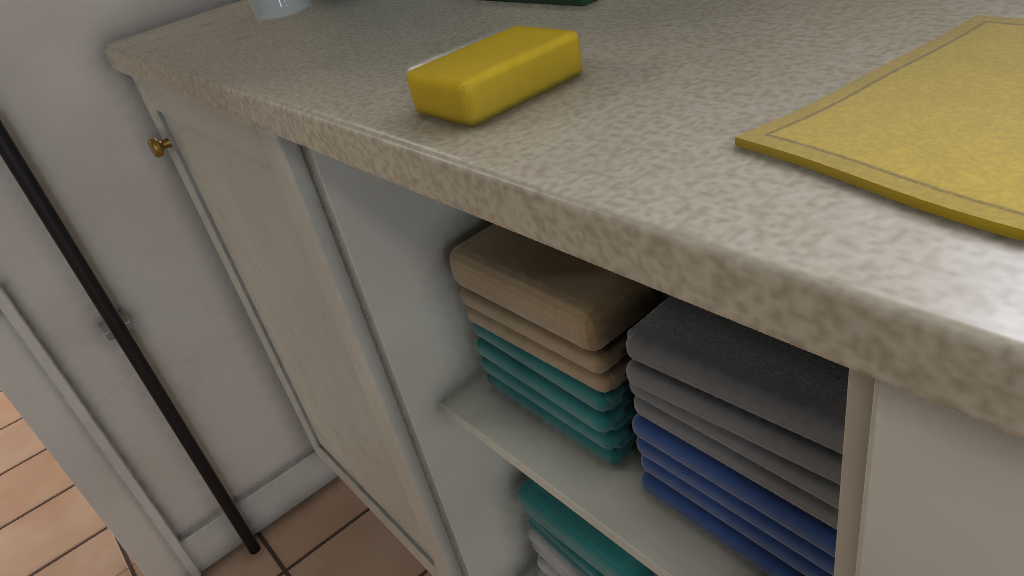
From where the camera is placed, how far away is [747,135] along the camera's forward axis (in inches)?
13.79

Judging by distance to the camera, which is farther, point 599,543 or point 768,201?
point 599,543

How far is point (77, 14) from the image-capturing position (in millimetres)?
973

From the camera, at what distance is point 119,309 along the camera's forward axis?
3.696 ft

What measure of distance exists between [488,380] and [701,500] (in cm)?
31.3

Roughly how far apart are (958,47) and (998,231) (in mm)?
186

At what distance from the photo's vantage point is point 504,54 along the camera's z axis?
45.8 cm

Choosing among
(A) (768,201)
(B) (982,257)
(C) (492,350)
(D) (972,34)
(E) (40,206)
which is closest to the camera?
(B) (982,257)

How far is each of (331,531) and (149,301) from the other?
54.7 cm

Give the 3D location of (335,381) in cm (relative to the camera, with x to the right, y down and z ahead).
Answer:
(-24.5, 13.0, 100.9)

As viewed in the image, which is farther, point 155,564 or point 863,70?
point 155,564

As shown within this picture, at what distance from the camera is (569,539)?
0.91 m

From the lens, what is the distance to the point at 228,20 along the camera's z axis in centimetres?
95.6

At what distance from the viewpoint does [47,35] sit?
3.146 ft

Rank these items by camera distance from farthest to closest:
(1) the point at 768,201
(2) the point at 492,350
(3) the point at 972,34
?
(2) the point at 492,350 → (3) the point at 972,34 → (1) the point at 768,201

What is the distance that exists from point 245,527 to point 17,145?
2.454 ft

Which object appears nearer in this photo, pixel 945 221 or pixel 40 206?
pixel 945 221

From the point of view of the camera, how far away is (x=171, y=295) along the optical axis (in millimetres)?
1171

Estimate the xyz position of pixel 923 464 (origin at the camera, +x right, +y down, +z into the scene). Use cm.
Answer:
(15.7, 6.7, 27.8)

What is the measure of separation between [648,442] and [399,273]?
31.7 cm

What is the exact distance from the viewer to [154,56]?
848mm

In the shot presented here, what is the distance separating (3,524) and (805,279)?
6.095ft

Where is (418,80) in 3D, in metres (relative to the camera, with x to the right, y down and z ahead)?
(-0.060, -0.132, 0.463)
